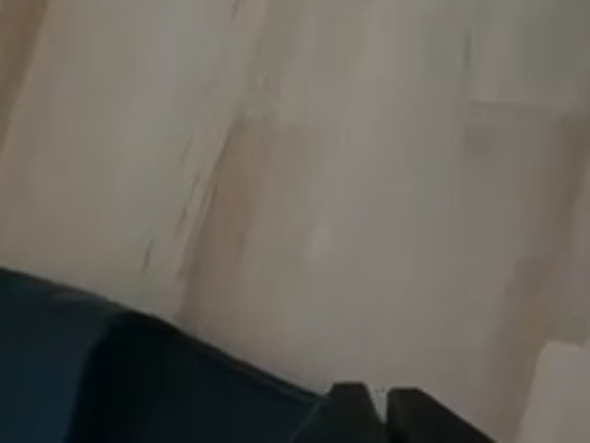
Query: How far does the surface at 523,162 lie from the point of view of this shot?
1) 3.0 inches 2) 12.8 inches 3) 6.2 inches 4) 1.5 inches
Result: 2)
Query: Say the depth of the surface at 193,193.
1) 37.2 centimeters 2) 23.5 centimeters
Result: 1)
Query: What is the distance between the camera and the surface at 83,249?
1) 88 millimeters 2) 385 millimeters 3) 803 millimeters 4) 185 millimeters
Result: 2)
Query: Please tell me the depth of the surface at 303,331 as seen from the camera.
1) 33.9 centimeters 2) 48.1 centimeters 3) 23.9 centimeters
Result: 1)
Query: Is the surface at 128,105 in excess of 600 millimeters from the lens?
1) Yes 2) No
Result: 2)
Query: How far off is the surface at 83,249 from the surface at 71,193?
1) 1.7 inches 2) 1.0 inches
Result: 2)
